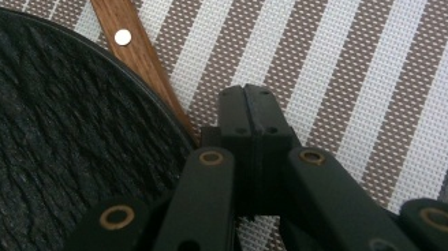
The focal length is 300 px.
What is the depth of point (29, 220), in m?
0.099
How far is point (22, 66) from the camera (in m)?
0.100
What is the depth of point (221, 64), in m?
0.113
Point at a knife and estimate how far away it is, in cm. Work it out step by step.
Pixel: (131, 49)
Edge pixels: (107, 41), (141, 24)
Apparent span = sqrt((141 - 107)**2 + (41 - 24)**2) = 38 px
Physical span ~ 1.4 cm
Depth = focal length * physical span / apparent span = 300 * 1.4 / 38 = 11.1 cm
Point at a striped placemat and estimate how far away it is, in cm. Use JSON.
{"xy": [344, 17], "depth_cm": 11.0}
